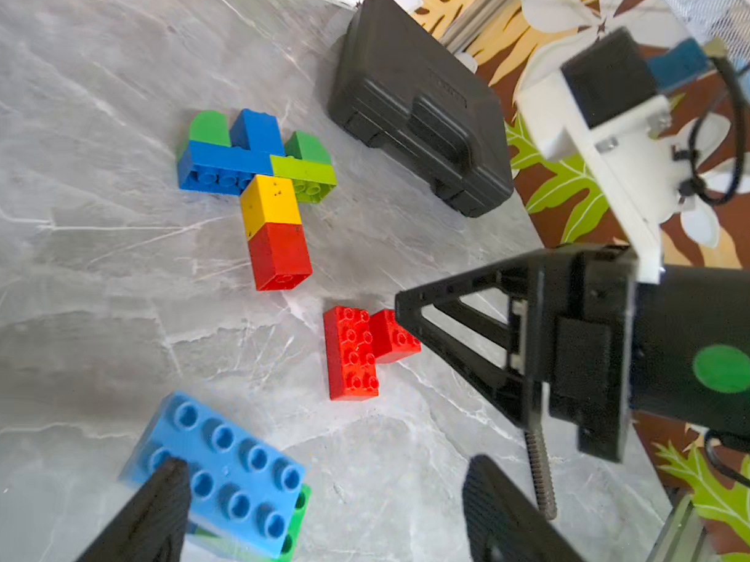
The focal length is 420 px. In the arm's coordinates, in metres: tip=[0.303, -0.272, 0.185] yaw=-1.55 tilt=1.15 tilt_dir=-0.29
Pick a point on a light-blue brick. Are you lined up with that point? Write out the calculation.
Light-blue brick: at (225, 476)
Spot straight below the gripper: (207, 504)
Error right in the picture ≈ 0.005 m
Error up in the picture ≈ 0.008 m
Picture right, in the arm's axes = (cos(yaw), sin(yaw)) = (cos(-1.55), sin(-1.55)) = (0.021, -1.000)
Picture up, in the arm's axes = (-sin(yaw), cos(yaw)) = (1.000, 0.021)
Move = error right * picture right + error up * picture up = 0.005 * (0.021, -1.000) + 0.008 * (1.000, 0.021) = (0.008, -0.005) m
Target = tip + move = (0.303, -0.272) + (0.008, -0.005) = (0.311, -0.277) m
Distance to move = sqrt(0.008^2 + (-0.005)^2) = 0.009 m
Lined up (within 0.02 m)? 0.009 < 0.02, so yes
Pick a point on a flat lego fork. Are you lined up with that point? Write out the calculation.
Flat lego fork: at (260, 190)
Spot straight below the gripper: (207, 504)
Error right in the picture ≈ 0.032 m
Error up in the picture ≈ 0.193 m
Picture right, in the arm's axes = (cos(yaw), sin(yaw)) = (cos(-1.55), sin(-1.55)) = (0.021, -1.000)
Picture up, in the arm's axes = (-sin(yaw), cos(yaw)) = (1.000, 0.021)
Move = error right * picture right + error up * picture up = 0.032 * (0.021, -1.000) + 0.193 * (1.000, 0.021) = (0.194, -0.028) m
Target = tip + move = (0.303, -0.272) + (0.194, -0.028) = (0.497, -0.300) m
Distance to move = sqrt(0.194^2 + (-0.028)^2) = 0.196 m
Lined up (within 0.02 m)? 0.196 >= 0.02, so no
